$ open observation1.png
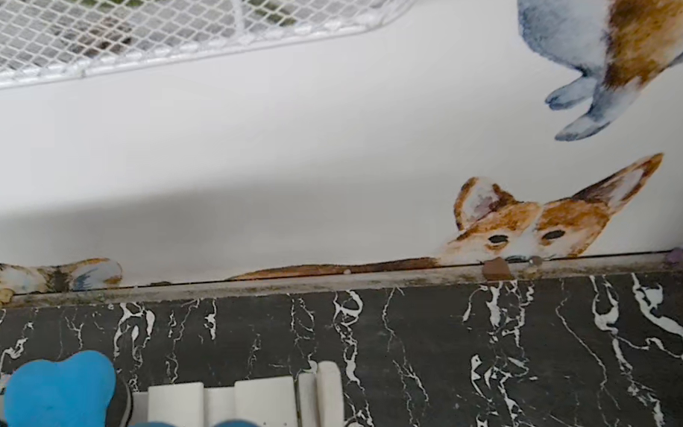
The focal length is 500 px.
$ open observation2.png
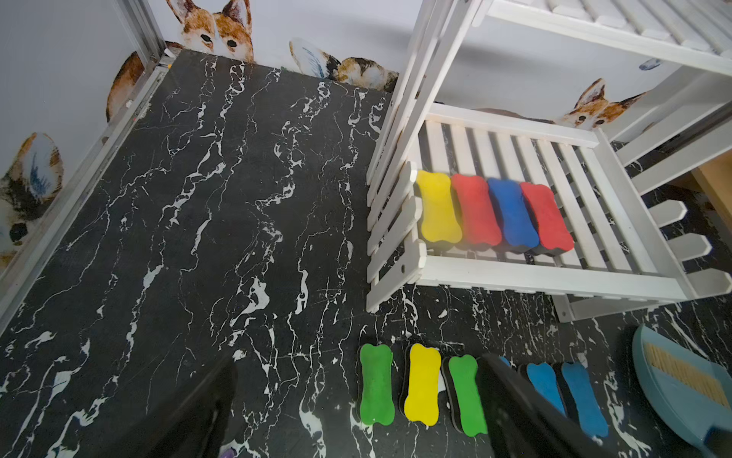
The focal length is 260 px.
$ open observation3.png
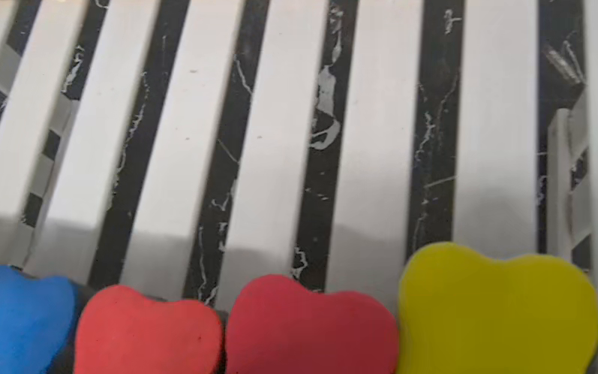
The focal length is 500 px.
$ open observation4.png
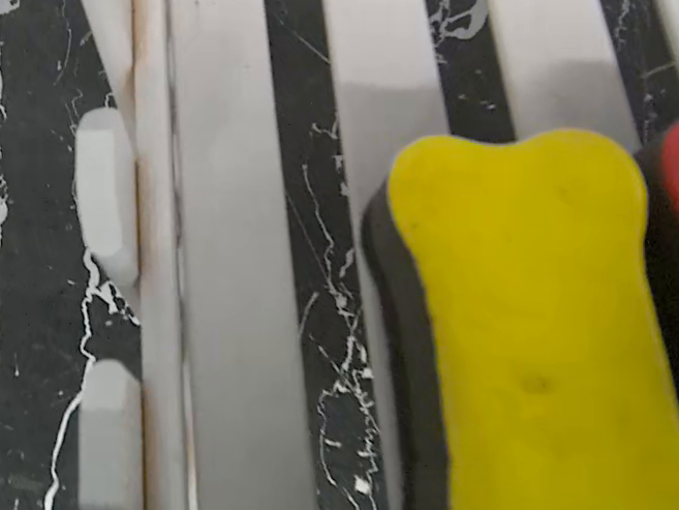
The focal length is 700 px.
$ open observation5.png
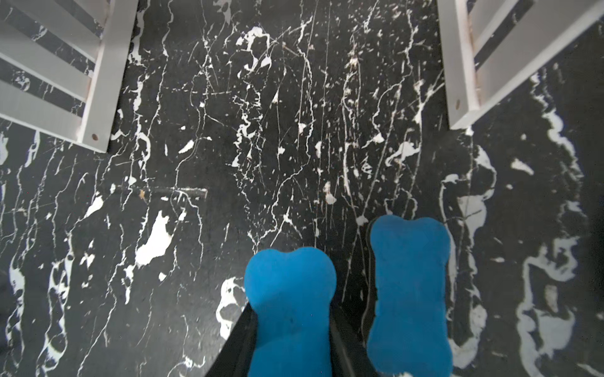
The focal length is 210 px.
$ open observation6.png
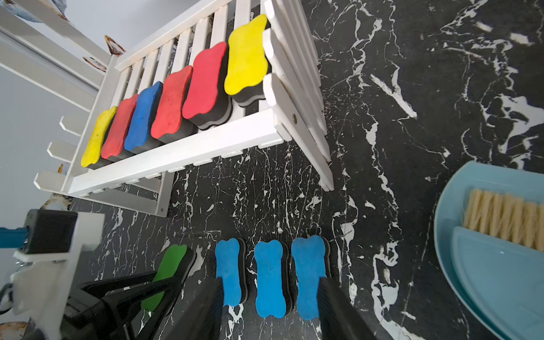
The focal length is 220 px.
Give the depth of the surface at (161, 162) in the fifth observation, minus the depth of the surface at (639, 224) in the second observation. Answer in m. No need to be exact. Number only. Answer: -0.10
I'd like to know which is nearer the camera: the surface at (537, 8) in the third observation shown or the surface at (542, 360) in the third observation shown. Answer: surface at (542, 360) in the third observation shown
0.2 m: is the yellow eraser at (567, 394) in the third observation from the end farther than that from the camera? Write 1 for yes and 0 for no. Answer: 0
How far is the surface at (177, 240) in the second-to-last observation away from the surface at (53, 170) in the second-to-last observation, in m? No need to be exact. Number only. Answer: 0.17
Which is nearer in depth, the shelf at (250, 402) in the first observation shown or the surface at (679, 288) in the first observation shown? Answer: shelf at (250, 402) in the first observation shown
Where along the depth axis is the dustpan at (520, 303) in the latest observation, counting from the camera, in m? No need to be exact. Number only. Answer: 0.15
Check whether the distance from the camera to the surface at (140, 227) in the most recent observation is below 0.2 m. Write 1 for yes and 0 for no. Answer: 0
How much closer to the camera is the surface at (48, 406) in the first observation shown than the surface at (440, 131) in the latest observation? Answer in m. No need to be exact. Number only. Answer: 0.09
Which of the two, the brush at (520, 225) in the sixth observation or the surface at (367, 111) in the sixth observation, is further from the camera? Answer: surface at (367, 111) in the sixth observation
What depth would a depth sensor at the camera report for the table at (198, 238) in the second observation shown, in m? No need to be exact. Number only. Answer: 0.33
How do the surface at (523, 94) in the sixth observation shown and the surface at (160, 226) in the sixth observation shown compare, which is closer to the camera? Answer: surface at (523, 94) in the sixth observation shown
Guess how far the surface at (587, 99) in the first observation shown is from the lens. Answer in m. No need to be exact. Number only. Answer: 0.43
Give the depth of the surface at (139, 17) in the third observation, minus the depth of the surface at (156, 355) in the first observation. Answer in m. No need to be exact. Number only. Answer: -0.28
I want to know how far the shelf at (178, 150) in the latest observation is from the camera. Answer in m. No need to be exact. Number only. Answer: 0.18
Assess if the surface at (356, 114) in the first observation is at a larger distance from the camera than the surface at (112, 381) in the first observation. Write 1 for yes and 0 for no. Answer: 1
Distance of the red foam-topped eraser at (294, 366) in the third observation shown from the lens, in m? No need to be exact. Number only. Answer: 0.11
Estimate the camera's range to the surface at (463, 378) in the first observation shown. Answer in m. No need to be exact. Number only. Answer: 0.47
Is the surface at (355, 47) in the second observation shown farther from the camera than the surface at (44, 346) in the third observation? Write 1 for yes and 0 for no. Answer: 1
